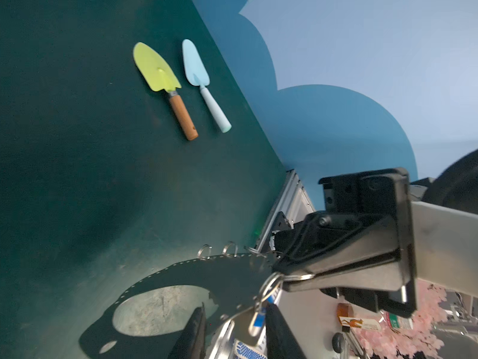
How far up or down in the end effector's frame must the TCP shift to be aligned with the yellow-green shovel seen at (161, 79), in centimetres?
10.7 centimetres up
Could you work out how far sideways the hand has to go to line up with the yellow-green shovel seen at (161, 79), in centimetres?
13.5 centimetres left
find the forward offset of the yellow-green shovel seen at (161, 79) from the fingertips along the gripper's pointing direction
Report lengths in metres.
0.373 metres
